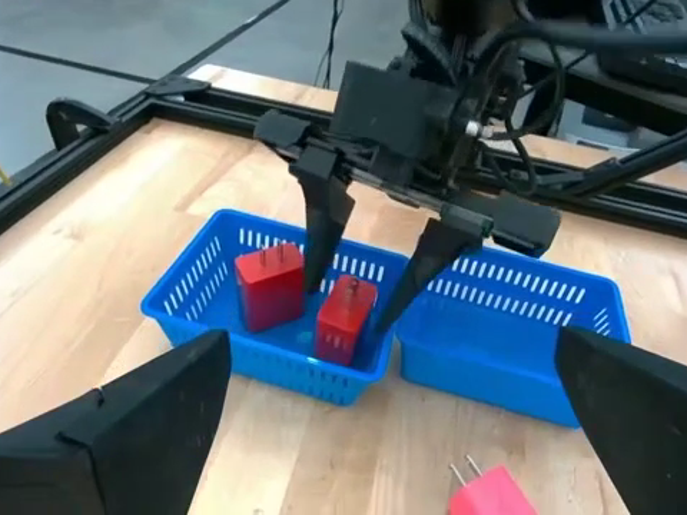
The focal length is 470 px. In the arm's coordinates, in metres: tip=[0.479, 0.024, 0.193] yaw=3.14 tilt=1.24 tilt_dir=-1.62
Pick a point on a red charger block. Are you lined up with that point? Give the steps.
Red charger block: pixel (269, 266)
Going straight down, the gripper lands: below the image
Error right in the image ≈ -0.047 m
Error up in the image ≈ 0.168 m
Image right, in the arm's axes = (cos(yaw), sin(yaw)) = (cos(3.14), sin(3.14)) = (-1.000, 0.002)
Image up, in the arm's axes = (-sin(yaw), cos(yaw)) = (-0.002, -1.000)
Move = error right × image right + error up × image up = -0.047 × (-1.000, 0.002) + 0.168 × (-0.002, -1.000) = (0.047, -0.168) m
Target = tip + move = (0.479, 0.024) + (0.047, -0.168) = (0.526, -0.144) m
Distance to move = √(0.047² + (-0.168)²) = 0.174 m
Lined up (within 0.02 m)? 0.174 ≥ 0.02, so no
